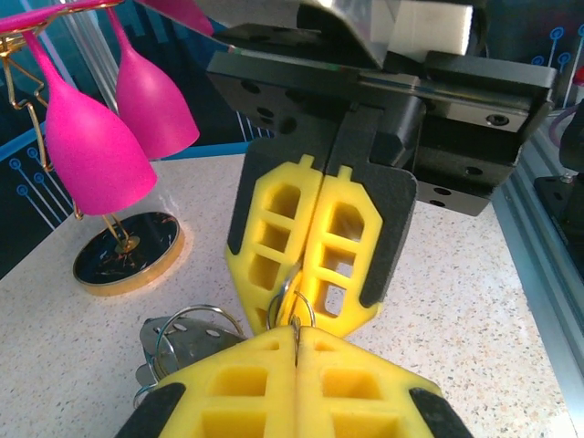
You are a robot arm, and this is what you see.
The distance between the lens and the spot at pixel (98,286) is 45.1 centimetres.
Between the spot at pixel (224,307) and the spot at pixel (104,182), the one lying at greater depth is the spot at pixel (224,307).
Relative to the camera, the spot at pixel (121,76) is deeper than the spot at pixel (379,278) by 29.0 centimetres.
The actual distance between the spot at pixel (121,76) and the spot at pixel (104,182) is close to 13.8 centimetres.
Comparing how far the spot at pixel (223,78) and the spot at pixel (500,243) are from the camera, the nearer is the spot at pixel (223,78).
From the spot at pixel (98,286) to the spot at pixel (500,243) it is 49.0 centimetres.
